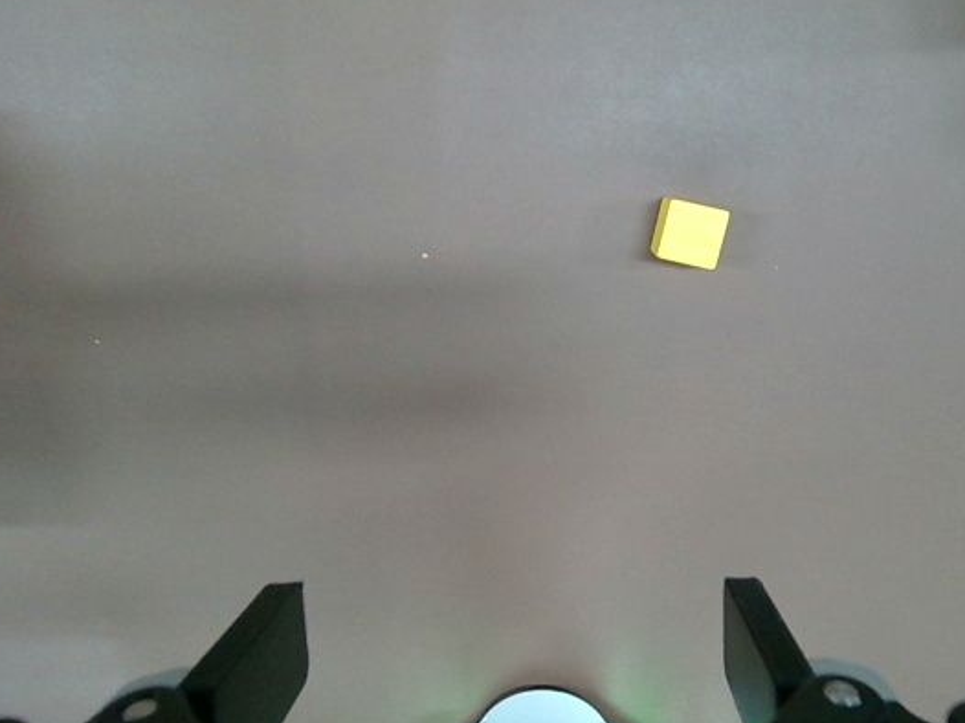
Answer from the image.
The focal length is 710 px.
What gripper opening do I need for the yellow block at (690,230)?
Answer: About 5.3 centimeters across.
